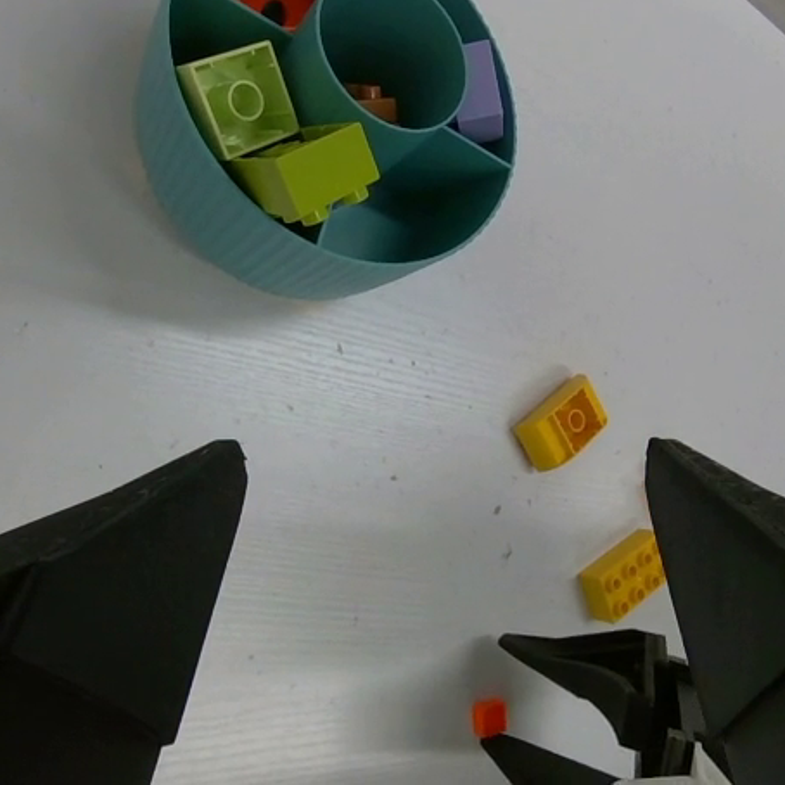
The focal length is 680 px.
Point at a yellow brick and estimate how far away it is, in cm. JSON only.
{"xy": [628, 573], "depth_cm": 41.8}
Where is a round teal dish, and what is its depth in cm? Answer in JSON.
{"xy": [389, 23], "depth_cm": 26.5}
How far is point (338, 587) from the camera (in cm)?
33.3
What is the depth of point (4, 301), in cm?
26.6
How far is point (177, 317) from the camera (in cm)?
30.3
